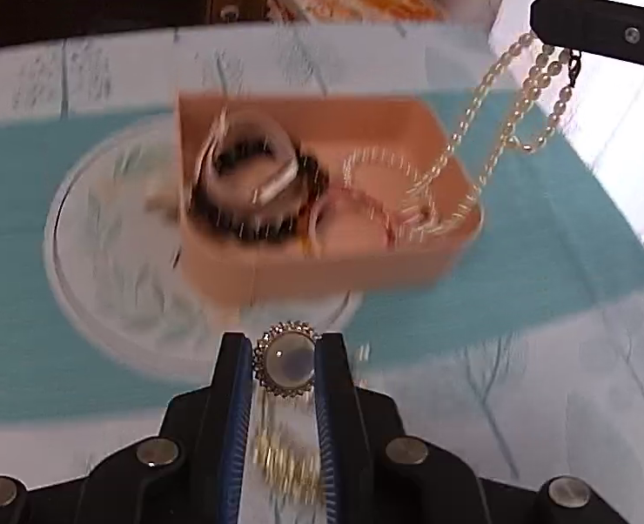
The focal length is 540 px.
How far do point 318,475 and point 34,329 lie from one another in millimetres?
167

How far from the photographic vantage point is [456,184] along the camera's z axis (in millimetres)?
330

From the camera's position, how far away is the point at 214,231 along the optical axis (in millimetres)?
311

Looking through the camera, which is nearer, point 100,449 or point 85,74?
point 100,449

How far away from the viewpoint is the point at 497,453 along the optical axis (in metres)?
0.270

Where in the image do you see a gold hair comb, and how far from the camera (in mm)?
(286, 461), 245 mm

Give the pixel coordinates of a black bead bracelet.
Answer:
(263, 229)

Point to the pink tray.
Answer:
(343, 270)

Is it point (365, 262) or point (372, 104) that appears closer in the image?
point (365, 262)

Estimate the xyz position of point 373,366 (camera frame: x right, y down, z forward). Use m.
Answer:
(0.028, 0.057, 0.288)

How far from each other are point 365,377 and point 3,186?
25.8cm

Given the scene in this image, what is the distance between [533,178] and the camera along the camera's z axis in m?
0.403

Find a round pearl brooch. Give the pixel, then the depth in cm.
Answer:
(288,359), 13.0 cm

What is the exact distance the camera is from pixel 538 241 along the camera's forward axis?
36.6 cm

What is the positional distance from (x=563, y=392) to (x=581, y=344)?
4.0cm

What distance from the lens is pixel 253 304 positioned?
293 mm

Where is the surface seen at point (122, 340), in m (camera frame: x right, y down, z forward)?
(-0.105, 0.043, 0.268)

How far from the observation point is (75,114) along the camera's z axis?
35.3 cm

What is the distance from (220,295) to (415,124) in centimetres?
18.7

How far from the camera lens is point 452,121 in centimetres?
42.6

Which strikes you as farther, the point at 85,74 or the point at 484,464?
the point at 85,74
